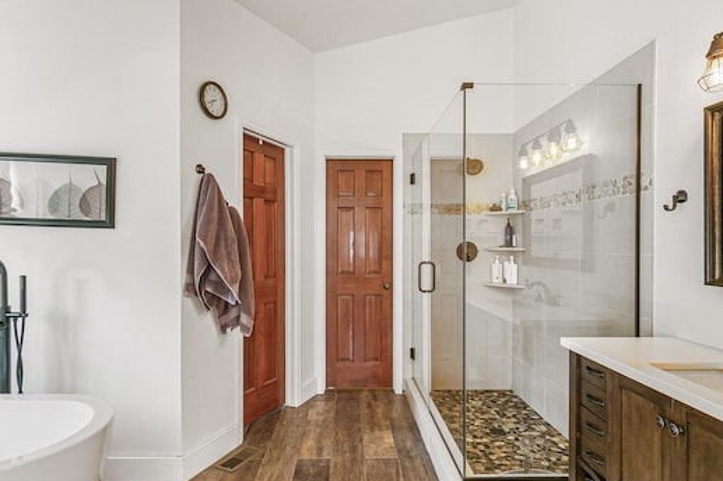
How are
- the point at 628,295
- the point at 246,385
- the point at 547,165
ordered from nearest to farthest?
the point at 628,295 < the point at 547,165 < the point at 246,385

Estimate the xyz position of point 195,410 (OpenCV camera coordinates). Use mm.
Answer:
(-931, 949, 2408)

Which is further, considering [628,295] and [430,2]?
[430,2]

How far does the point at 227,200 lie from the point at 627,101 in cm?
220

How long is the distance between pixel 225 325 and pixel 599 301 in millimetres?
2060

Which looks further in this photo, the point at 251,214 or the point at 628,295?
the point at 251,214

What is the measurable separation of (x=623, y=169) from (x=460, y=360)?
1.36 metres

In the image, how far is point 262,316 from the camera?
10.4 feet

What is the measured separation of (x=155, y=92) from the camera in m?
2.29

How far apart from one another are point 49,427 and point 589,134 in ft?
9.48

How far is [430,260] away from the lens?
3233mm

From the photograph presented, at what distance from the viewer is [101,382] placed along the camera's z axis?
230 cm

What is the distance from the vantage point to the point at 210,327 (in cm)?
253

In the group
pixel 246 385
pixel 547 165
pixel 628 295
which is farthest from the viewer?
pixel 246 385

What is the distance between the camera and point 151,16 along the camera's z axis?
229cm

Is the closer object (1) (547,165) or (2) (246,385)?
(1) (547,165)

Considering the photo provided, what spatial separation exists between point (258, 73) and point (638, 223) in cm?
247

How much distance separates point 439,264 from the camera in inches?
117

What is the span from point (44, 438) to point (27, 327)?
2.45 feet

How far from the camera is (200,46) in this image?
2.47 metres

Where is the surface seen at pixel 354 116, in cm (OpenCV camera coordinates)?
(-6, -104, 364)

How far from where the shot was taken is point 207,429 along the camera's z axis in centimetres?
250

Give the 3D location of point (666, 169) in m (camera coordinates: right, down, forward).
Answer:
(1.27, -0.30, 1.84)
